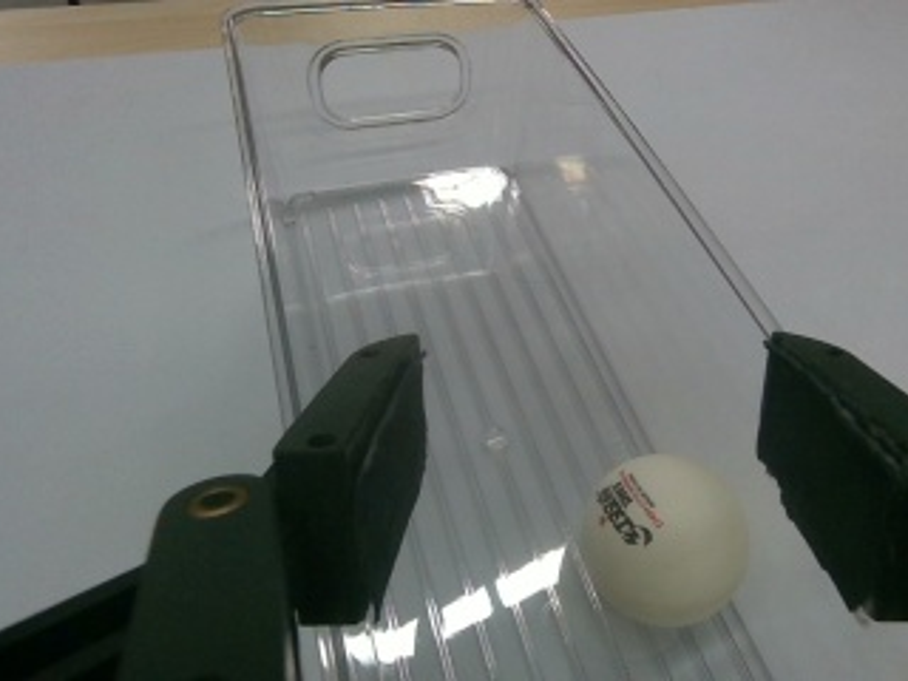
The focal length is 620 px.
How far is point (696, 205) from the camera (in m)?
0.267
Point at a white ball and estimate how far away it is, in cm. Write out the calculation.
Position in the image: (685, 566)
Endpoints: (630, 613), (702, 468)
Span in the image = sqrt((702 - 630)**2 + (613 - 468)**2) = 162 px
Real span ~ 3.9 cm
Depth = focal length * real span / span in the image = 620 * 3.9 / 162 = 14.9 cm
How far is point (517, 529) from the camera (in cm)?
17.5
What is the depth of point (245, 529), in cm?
6.3
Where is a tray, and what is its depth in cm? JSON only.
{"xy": [478, 219], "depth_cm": 24.6}
